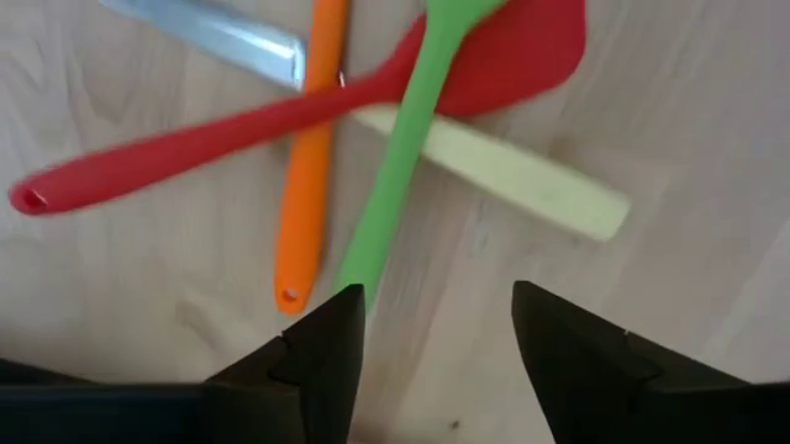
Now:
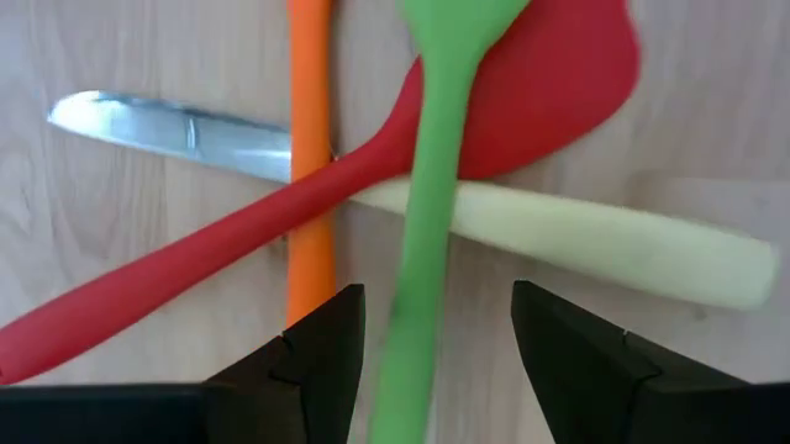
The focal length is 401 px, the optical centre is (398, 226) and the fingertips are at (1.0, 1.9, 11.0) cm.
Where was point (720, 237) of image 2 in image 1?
[596, 189]
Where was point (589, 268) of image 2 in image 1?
[512, 195]
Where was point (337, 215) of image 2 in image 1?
[335, 124]
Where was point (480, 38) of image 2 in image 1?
[473, 17]
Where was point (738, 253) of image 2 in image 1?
[608, 202]
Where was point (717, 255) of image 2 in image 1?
[595, 202]
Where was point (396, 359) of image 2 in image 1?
[361, 241]
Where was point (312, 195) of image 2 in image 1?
[316, 108]
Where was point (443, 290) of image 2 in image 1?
[406, 199]
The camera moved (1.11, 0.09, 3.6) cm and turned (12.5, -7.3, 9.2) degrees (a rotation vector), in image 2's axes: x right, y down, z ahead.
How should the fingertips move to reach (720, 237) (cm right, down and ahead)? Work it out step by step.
In image 1: (596, 189)
Lens distortion: small
Corrected for the turn = (596, 189) rotated by (-12.5, 7.3, -9.2) degrees = (661, 239)
Shift in x = 661 - 720 = -59 px
Pixels from centre = 661 - 398 = 263 px
Depth = (focal length * move right - pixels from centre * move ahead) / shift = (401 * 1.11 - 263 * 3.6) / (-59) = (445.11 - 946.8) / (-59) = -501.69 / (-59) = 8.5 cm
Right of the camera = (x - centre x) * depth / focal length = (720 - 398) * 8.5 / 401 = 6.8 cm
Down from the camera = (y - centre y) * depth / focal length = (237 - 226) * 8.5 / 401 = 0.2 cm
From the fingertips = (right, down, depth) - fingertips = (6.8, 0.2, 8.5) - (1.0, 1.9, 11.0) = (5.8, -1.7, -2.5) cm
Is that point where the fingertips would close? no
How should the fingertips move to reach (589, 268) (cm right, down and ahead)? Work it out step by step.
In image 1: (512, 195)
Lens distortion: small
Corrected for the turn = (512, 195) rotated by (-12.5, 7.3, -9.2) degrees = (570, 260)
Shift in x = 570 - 589 = -19 px
Pixels from centre = 570 - 398 = 172 px
Depth = (focal length * move right - pixels from centre * move ahead) / shift = (401 * 1.11 - 172 * 3.6) / (-19) = (445.11 - 619.2) / (-19) = -174.09 / (-19) = 9.2 cm
Right of the camera = (x - centre x) * depth / focal length = (589 - 398) * 9.2 / 401 = 4.4 cm
Down from the camera = (y - centre y) * depth / focal length = (268 - 226) * 9.2 / 401 = 1.0 cm
From the fingertips = (right, down, depth) - fingertips = (4.4, 1.0, 9.2) - (1.0, 1.9, 11.0) = (3.4, -0.9, -1.8) cm
Is that point where the fingertips would close? maybe
